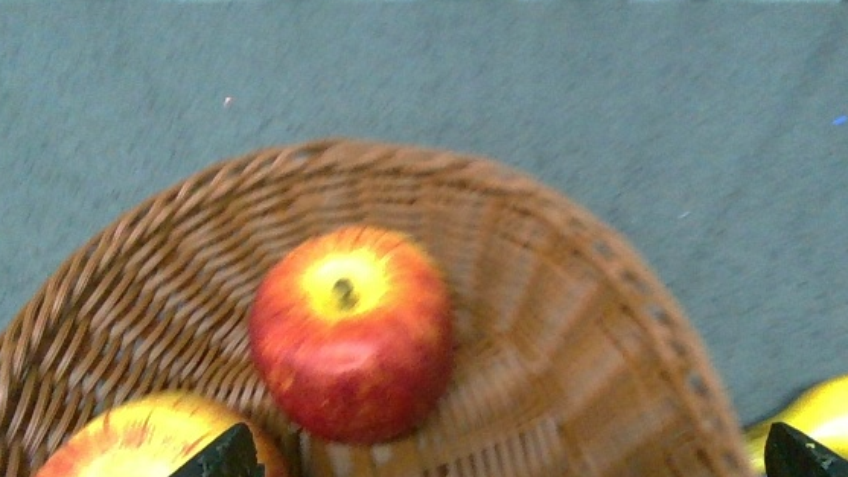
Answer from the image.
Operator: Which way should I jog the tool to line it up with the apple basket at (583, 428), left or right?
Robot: right
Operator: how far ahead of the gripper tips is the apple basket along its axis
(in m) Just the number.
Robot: 0.097
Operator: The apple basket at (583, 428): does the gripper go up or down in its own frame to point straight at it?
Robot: down
